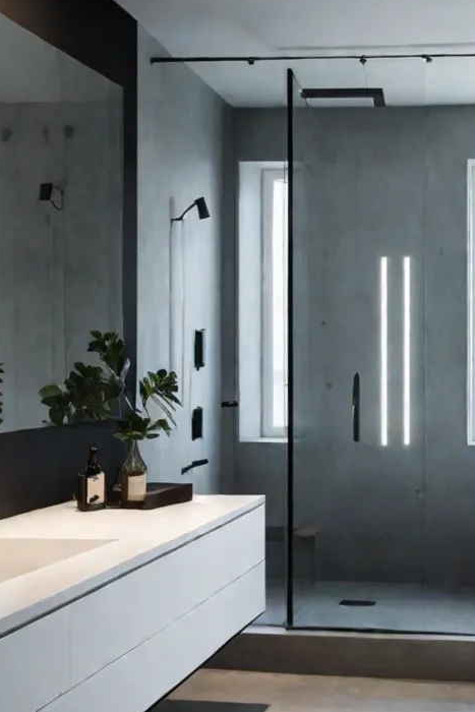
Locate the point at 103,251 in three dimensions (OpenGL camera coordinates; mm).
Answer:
(-483, 375, -4365)

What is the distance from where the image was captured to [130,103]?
15.8ft

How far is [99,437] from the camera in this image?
446 centimetres

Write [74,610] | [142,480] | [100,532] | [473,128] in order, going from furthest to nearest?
[473,128]
[142,480]
[100,532]
[74,610]

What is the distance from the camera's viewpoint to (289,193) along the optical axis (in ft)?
17.1

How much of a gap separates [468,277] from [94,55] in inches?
82.7

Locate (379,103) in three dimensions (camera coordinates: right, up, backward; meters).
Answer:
(0.63, 1.12, -5.38)

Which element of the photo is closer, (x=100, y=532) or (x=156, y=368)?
(x=100, y=532)

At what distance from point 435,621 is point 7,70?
2.87m

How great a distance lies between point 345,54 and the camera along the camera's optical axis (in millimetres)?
5393

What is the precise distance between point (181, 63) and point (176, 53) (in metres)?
0.20

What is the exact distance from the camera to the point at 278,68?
222 inches

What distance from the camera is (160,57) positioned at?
515 cm

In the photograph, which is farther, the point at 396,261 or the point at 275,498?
the point at 275,498

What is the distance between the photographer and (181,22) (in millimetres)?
4849

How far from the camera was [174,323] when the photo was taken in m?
5.48

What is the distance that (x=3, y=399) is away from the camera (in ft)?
11.5

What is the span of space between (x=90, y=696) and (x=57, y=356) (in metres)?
1.54

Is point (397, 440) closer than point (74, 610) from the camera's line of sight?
No

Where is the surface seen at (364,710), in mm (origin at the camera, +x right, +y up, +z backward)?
(451, -1258, -4294)

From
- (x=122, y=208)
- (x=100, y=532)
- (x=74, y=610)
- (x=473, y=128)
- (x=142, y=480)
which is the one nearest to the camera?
(x=74, y=610)

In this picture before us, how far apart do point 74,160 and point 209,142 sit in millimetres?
2123

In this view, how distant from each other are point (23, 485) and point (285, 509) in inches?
99.9
